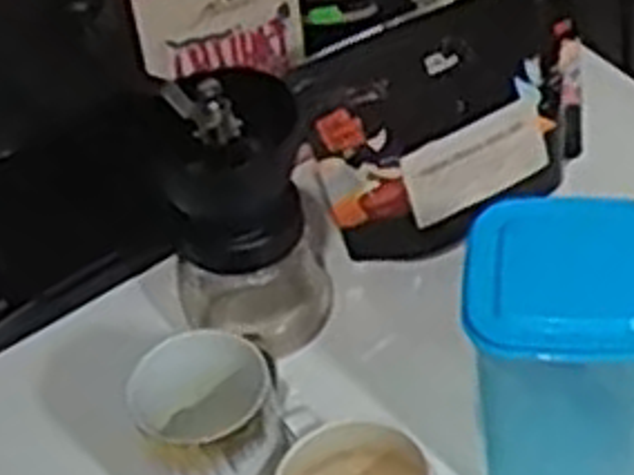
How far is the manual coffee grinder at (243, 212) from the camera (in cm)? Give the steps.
Endpoints: (224, 67), (275, 357)
Physical size ≈ 16.8 cm
Size in pixels = √((275 − 224)² + (357 − 67)²) = 294 px
Focal length ≈ 1330 px
Depth = focal length × physical size / size in pixels = 1330 × 16.8 / 294 = 76.0 cm
